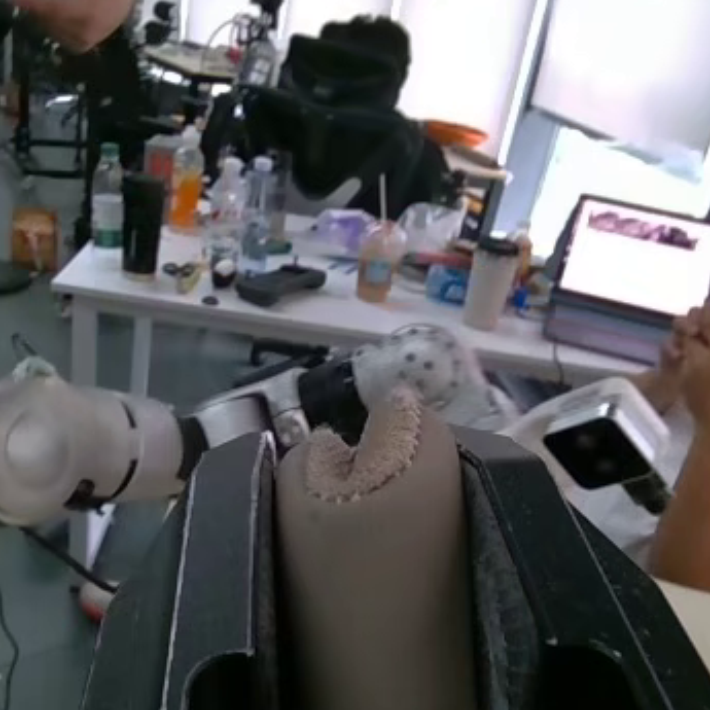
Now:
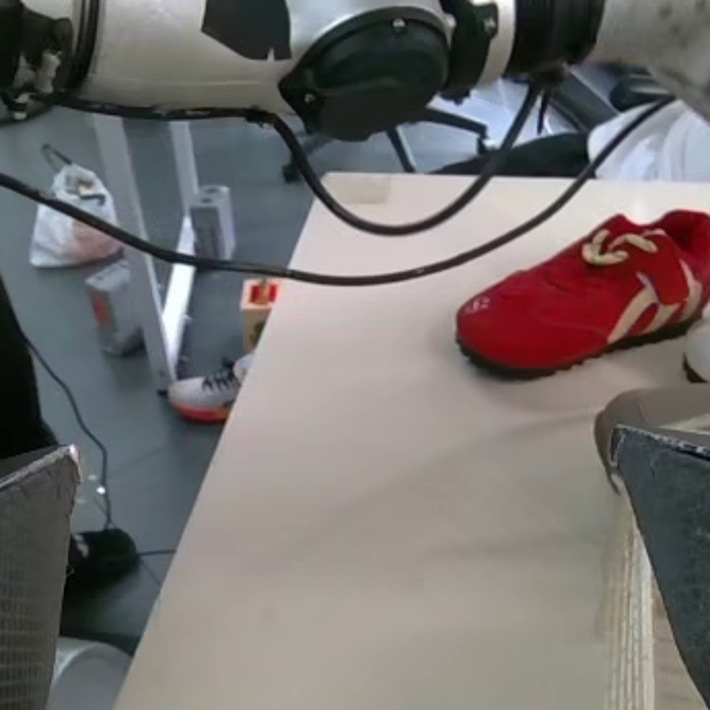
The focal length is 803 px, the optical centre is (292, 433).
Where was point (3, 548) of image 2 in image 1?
on the gripper
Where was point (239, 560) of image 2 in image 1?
out of view
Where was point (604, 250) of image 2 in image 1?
hidden
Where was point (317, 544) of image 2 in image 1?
out of view
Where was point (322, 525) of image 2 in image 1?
out of view
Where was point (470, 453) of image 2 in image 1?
out of view
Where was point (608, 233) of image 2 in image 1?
hidden
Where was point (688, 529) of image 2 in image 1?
on the gripper
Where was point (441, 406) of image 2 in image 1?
out of view
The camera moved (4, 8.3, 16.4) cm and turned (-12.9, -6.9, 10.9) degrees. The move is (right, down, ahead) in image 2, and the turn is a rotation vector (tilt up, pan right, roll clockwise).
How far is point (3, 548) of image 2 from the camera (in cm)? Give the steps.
Match in image 1: it moves with the camera, so can't triangulate
Estimated depth ≈ 7.7 cm
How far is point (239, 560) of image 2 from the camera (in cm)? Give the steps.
Match in image 1: out of view, so can't triangulate
Estimated depth ≈ 38.1 cm
